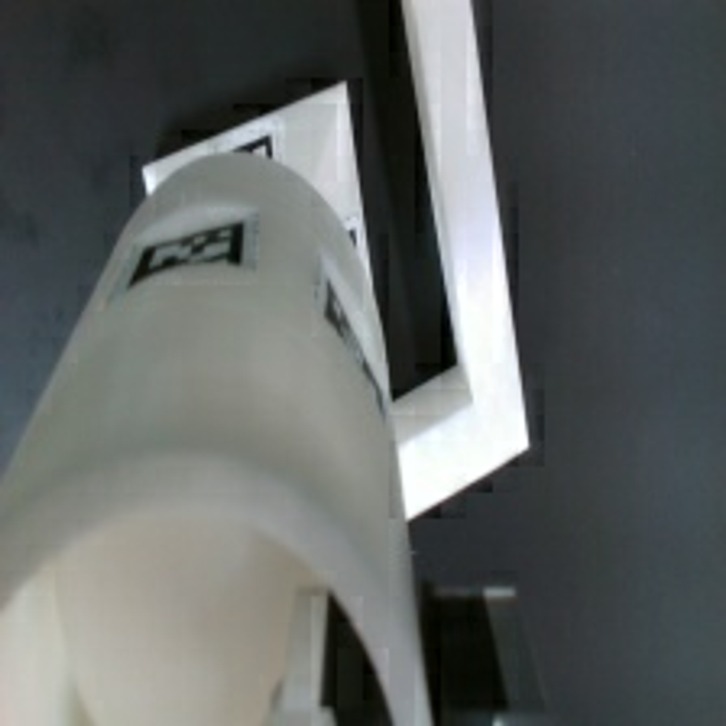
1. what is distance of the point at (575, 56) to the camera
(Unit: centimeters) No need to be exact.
22 centimeters
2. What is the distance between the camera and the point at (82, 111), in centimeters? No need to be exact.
21 centimeters
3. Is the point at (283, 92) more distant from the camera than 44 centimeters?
No
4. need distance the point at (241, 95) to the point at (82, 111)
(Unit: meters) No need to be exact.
0.07 meters
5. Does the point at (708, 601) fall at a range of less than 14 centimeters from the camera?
No
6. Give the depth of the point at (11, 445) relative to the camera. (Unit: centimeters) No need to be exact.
23 centimeters
